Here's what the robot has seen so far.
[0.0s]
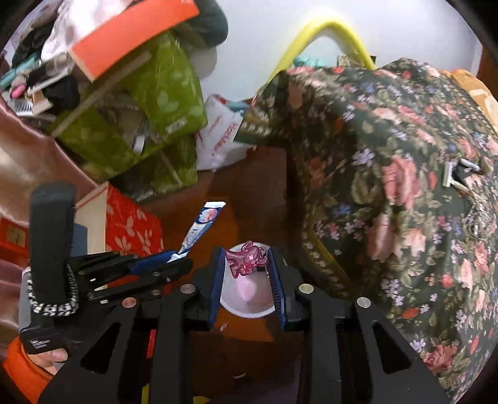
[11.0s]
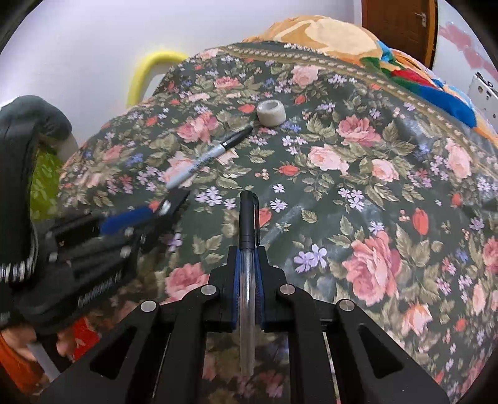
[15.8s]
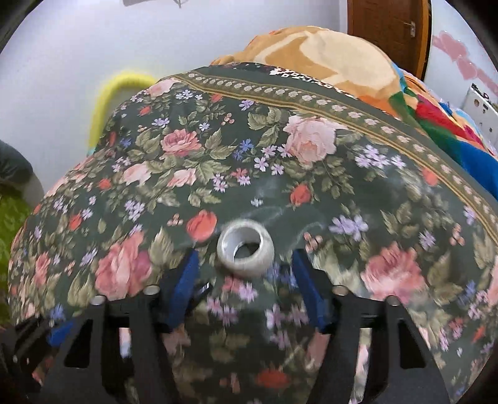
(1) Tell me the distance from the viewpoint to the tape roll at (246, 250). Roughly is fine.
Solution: I'd estimate 14 centimetres.
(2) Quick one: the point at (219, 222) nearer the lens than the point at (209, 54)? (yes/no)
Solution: Yes.
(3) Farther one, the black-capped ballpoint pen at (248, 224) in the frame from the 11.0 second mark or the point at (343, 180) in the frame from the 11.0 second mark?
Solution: Farther: the point at (343, 180) in the frame from the 11.0 second mark
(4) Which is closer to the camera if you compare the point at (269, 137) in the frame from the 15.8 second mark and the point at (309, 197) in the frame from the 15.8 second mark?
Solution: Should be the point at (309, 197) in the frame from the 15.8 second mark.
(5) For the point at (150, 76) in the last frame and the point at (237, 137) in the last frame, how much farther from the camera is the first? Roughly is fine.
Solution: Depth difference is 46 centimetres.
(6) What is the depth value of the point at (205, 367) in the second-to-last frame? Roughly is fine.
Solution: I'd estimate 11 centimetres.
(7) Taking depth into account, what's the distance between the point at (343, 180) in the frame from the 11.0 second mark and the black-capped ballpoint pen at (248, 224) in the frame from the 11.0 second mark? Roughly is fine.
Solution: About 11 centimetres.
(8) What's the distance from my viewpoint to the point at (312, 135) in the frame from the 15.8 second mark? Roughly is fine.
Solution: 16 centimetres or so.
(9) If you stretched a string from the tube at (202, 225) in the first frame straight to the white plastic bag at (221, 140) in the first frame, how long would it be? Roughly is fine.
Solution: 59 centimetres or so.
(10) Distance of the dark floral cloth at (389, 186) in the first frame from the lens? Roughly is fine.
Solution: Roughly 16 centimetres.
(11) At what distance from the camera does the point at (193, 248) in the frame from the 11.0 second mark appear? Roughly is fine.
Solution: Estimated at 17 centimetres.
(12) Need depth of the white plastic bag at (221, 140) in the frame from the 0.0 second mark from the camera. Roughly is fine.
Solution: Depth: 73 centimetres.
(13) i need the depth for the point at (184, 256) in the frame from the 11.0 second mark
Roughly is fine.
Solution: That's 17 centimetres.
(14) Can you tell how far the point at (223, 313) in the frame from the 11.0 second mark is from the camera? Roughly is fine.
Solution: Depth: 7 centimetres.
